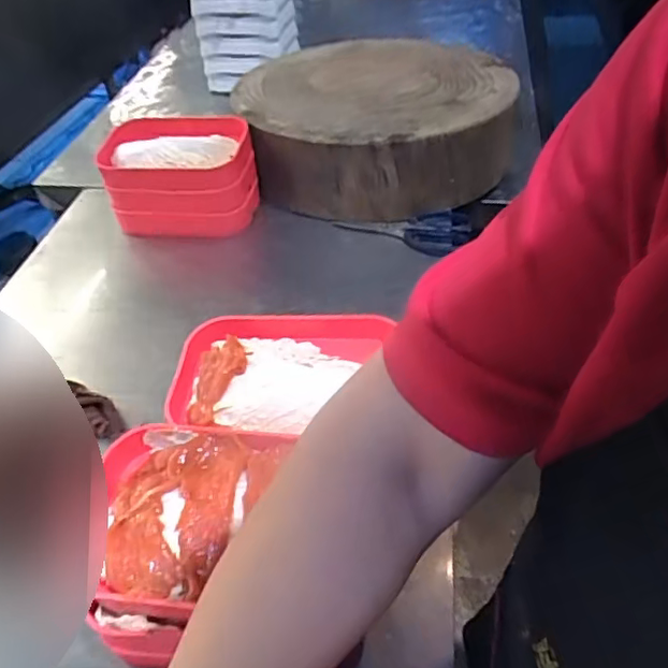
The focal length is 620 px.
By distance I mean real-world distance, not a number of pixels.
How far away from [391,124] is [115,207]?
0.36 metres

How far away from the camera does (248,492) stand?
0.42 meters

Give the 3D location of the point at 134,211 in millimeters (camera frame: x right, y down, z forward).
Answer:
(-246, -152, 771)

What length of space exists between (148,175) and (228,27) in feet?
1.27

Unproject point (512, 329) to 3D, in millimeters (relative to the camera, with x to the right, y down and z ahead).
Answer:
(70, -2, 243)

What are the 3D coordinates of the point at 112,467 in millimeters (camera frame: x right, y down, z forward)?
(-158, 95, 445)

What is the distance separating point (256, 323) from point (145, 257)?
1.020 feet

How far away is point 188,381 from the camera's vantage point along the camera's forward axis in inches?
20.07

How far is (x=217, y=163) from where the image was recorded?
2.454 ft

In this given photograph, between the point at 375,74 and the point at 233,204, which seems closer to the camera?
the point at 233,204

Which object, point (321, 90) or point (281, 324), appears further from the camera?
point (321, 90)

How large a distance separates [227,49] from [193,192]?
0.40 m

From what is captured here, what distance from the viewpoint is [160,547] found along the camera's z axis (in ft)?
1.27

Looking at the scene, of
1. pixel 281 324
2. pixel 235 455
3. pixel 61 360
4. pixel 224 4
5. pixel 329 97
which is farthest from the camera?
pixel 224 4

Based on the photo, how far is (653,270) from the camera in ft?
0.65

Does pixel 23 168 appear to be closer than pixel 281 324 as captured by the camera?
No

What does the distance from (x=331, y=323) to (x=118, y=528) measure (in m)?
0.23

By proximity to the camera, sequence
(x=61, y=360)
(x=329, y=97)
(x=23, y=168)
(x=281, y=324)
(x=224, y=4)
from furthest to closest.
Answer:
1. (x=23, y=168)
2. (x=224, y=4)
3. (x=329, y=97)
4. (x=61, y=360)
5. (x=281, y=324)

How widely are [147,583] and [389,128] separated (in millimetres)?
588

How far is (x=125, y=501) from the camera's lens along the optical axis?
41.1 centimetres

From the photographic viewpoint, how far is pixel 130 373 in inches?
24.85

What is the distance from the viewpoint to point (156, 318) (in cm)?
69.6

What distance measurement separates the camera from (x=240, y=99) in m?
0.82
